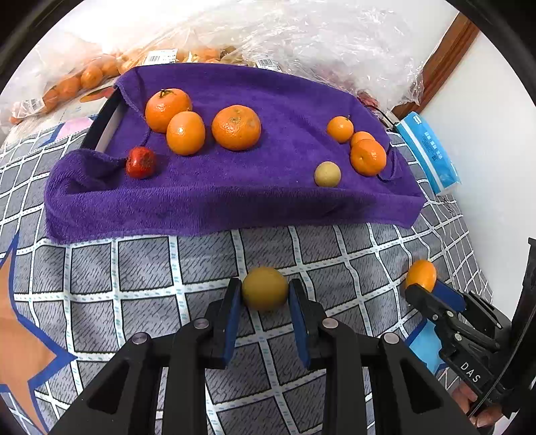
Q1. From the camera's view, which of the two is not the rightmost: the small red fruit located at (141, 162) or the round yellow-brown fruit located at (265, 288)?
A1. The small red fruit

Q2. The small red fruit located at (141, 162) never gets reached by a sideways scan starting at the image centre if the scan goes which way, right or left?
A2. Right

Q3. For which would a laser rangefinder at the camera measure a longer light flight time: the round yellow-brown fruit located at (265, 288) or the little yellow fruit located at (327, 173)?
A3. The little yellow fruit

